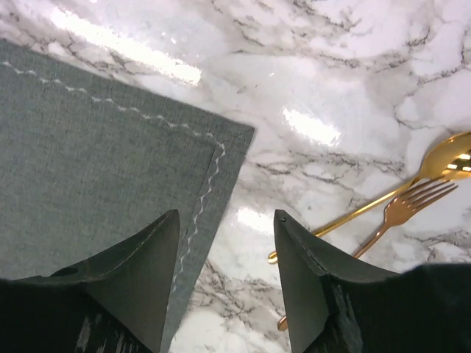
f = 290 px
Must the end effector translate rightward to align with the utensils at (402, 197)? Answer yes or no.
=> Yes.
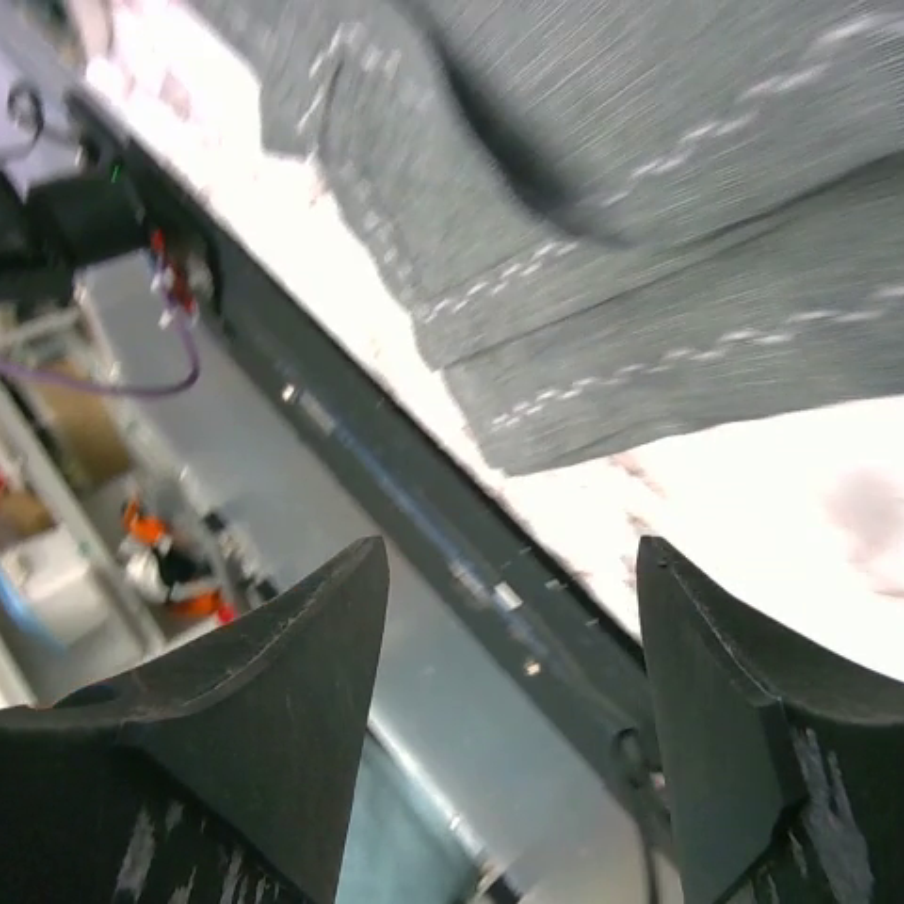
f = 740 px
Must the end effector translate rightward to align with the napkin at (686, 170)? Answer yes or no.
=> Yes.
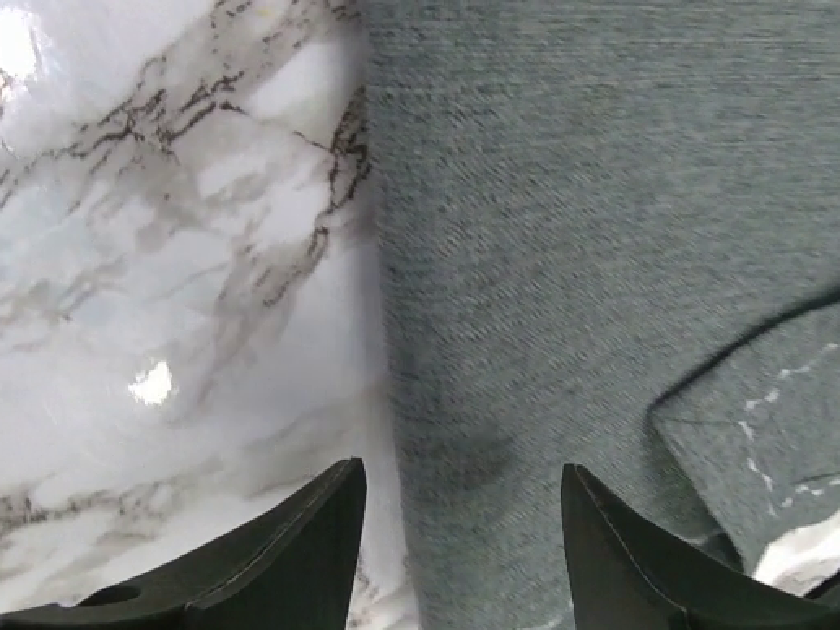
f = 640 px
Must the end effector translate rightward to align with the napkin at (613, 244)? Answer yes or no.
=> Yes.
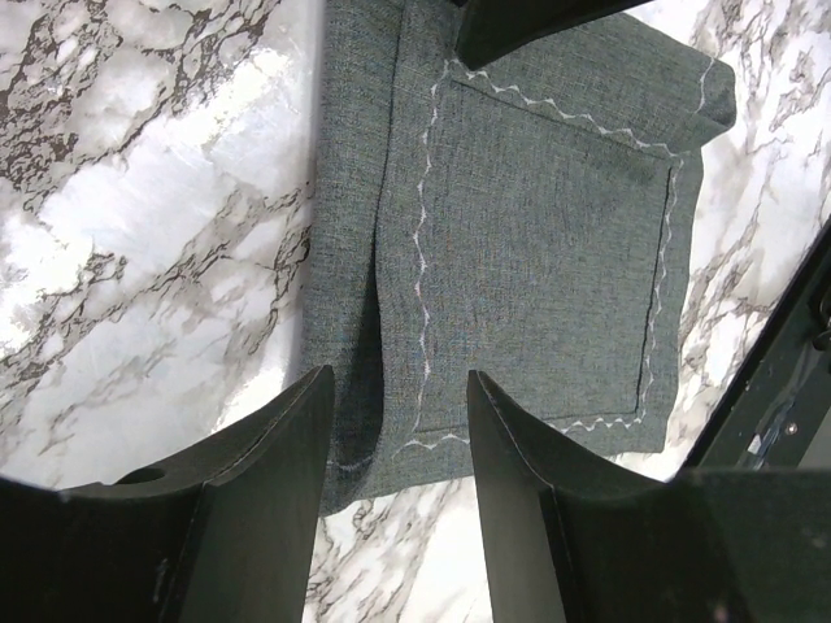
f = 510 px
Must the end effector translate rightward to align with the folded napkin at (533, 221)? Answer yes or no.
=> Yes.
